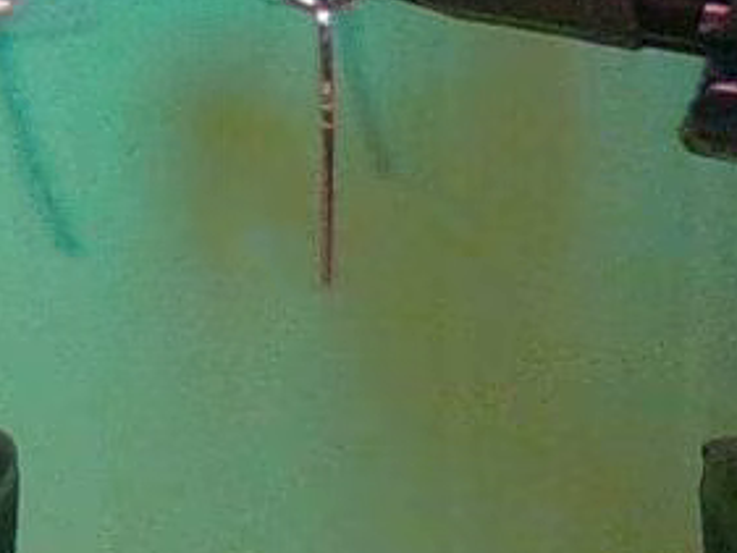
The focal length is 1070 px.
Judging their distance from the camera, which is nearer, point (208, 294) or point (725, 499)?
point (725, 499)

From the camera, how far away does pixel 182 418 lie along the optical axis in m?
0.260

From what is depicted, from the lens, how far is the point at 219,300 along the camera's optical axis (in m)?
0.261

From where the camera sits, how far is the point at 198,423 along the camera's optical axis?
10.36 inches

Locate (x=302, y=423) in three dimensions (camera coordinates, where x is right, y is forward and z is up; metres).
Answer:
(-0.018, 0.285, -0.039)

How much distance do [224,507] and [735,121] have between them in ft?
0.530

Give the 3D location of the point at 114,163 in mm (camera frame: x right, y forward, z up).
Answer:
(-57, 238, 25)

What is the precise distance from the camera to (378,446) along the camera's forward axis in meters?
0.305

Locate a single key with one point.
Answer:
(329, 153)

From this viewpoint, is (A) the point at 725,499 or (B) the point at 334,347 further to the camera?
(B) the point at 334,347

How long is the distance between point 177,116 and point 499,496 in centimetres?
16.8

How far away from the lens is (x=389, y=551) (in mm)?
316

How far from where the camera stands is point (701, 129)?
17.1 centimetres

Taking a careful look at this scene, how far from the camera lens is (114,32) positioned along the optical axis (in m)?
0.234

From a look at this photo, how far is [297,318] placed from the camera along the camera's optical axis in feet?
0.910

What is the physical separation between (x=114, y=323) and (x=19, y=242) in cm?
3.0

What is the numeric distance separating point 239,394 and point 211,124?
6.8 centimetres
